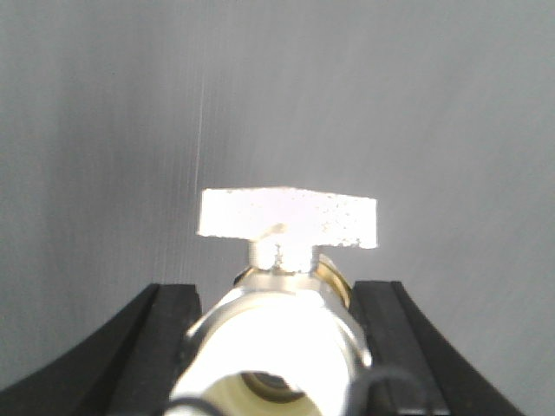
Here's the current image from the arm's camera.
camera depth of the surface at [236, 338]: 8.8 centimeters.
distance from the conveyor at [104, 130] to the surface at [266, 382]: 22.0 centimeters.
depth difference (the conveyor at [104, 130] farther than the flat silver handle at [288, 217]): 17.0 centimeters.
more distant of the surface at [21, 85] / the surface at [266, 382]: The surface at [21, 85].
